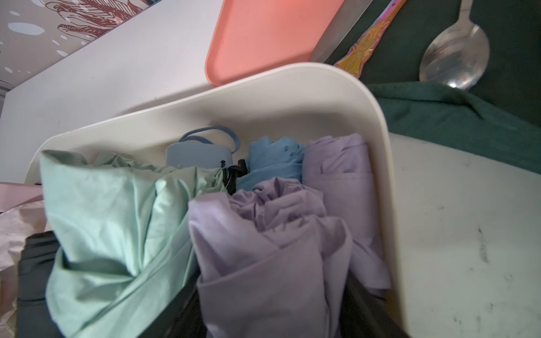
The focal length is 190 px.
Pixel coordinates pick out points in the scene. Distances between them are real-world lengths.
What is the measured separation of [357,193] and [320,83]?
0.067 meters

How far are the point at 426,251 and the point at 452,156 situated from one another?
6.9cm

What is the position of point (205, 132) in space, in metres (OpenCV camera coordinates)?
(-0.062, -0.031, 0.181)

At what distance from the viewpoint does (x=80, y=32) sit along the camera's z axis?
41.4 cm

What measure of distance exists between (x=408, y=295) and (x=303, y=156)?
123 mm

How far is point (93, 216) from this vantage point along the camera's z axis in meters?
0.076

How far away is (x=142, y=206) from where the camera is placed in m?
0.078

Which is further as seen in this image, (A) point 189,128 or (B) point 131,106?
(B) point 131,106

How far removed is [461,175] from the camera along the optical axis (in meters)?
0.140

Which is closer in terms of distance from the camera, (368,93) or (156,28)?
(368,93)

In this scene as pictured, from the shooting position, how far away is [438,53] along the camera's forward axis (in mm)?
146

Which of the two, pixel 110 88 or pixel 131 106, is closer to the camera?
pixel 131 106

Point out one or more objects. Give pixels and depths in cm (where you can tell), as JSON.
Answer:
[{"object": "spoon", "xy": [456, 49], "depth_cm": 14.0}, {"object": "lavender umbrella", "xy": [263, 249]}]

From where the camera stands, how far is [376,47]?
0.168 metres

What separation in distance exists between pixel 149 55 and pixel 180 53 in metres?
0.068

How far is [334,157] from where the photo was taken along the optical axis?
0.342 ft

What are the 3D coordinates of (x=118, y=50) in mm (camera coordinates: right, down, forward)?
(-276, -195, 340)

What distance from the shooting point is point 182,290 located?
0.248 feet
